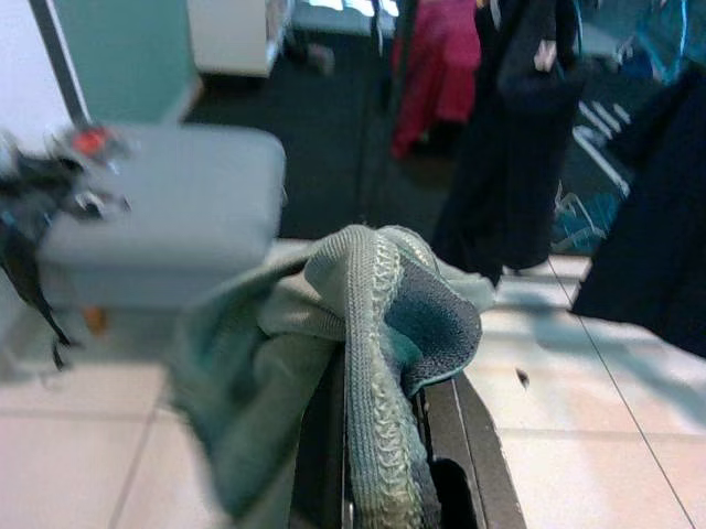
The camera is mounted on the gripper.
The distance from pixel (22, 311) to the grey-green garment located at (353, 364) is 112.5 centimetres.
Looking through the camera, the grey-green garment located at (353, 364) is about 7.2 centimetres away.
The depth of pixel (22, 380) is 90.6 centimetres.
